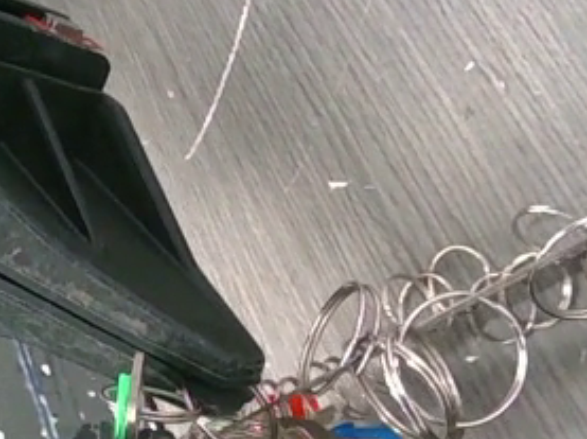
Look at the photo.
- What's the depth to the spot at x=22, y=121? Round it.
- 18cm
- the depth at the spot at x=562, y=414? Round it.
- 26cm
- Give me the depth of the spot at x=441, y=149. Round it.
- 30cm
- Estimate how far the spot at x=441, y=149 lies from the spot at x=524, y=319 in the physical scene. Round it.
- 6cm
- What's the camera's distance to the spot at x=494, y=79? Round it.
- 29cm
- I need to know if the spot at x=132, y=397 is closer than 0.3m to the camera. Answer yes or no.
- yes
